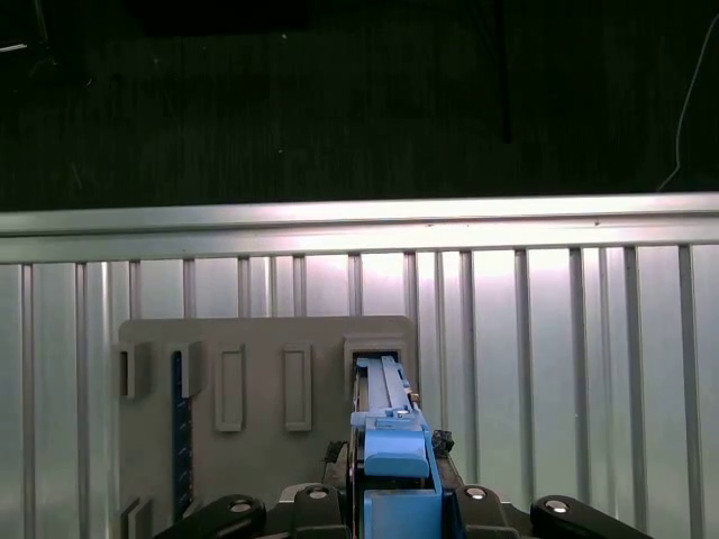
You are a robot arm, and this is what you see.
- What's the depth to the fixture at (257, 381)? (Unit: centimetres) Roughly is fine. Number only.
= 31
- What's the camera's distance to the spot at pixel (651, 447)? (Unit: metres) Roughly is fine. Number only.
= 0.31
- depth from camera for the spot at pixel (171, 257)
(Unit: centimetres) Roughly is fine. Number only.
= 32
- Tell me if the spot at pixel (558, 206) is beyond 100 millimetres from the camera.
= yes
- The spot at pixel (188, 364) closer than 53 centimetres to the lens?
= yes
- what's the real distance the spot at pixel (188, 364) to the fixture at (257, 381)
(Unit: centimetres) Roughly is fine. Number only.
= 5
